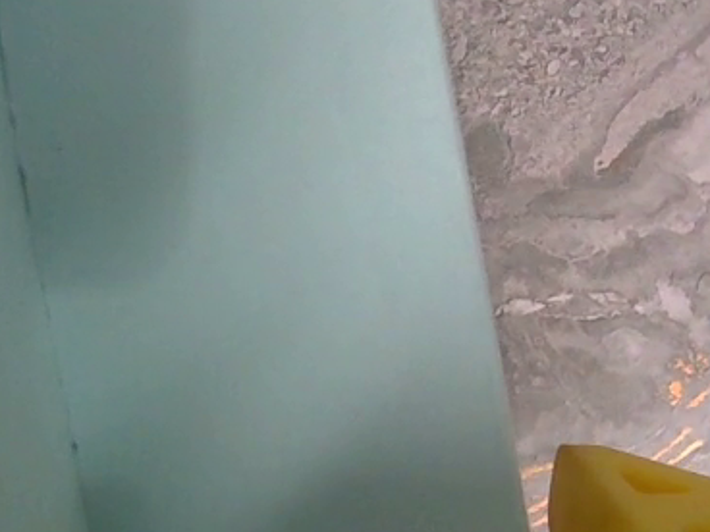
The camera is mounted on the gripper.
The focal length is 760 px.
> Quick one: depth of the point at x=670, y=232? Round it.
It's roughly 17cm from the lens.
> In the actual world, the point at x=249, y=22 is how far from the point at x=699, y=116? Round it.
They're about 13cm apart.
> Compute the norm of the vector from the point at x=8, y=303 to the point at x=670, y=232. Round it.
They're about 14cm apart.
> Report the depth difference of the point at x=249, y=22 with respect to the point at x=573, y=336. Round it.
-10cm.
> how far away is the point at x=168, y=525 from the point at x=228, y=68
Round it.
About 4cm, straight-line.
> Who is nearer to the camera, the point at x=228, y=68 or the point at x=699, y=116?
The point at x=228, y=68 is nearer the lens.
